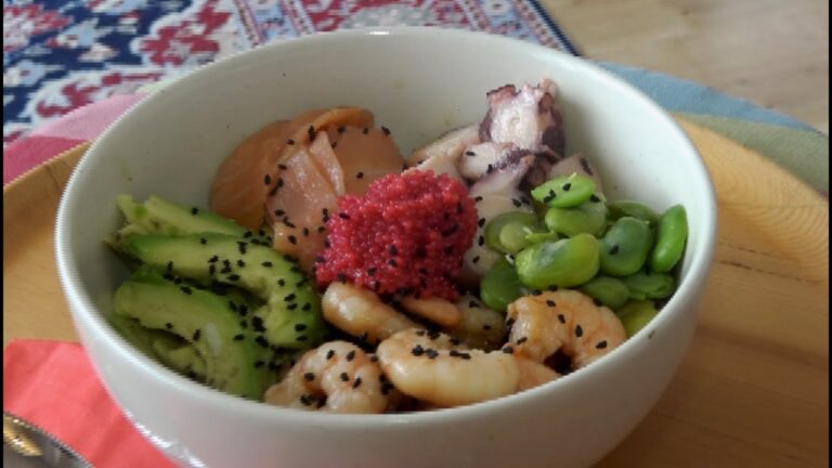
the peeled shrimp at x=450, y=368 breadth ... 0.015 m
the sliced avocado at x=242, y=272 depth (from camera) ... 0.410 m
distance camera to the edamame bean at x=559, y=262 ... 0.388 m
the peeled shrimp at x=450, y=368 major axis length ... 0.039 m
